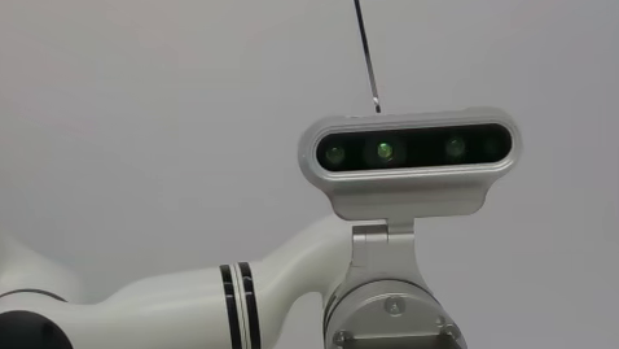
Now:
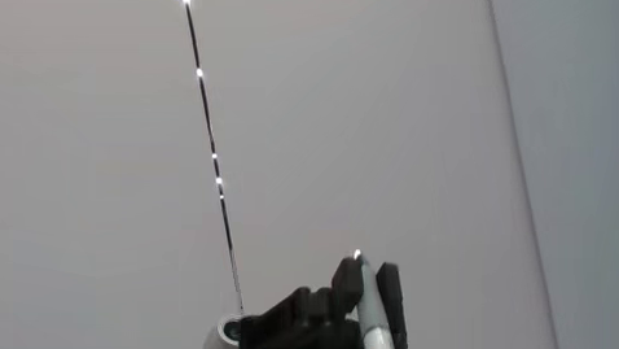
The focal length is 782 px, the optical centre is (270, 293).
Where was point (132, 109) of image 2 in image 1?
out of view
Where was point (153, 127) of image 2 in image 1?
out of view
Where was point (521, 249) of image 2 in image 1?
out of view
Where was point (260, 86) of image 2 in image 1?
out of view
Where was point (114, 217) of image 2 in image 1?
[230, 12]
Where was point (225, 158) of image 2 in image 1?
out of view
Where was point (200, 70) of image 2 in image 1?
out of view
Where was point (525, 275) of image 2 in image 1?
out of view
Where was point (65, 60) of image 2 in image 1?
out of view
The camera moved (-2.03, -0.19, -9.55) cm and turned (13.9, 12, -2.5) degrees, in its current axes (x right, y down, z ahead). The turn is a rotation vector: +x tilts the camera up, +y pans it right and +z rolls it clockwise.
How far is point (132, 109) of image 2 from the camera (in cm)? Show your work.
Match in image 1: out of view, so can't triangulate
Estimated depth ≈ 89.5 cm
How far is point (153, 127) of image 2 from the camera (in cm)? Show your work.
Match in image 1: out of view, so can't triangulate
Estimated depth ≈ 89.8 cm
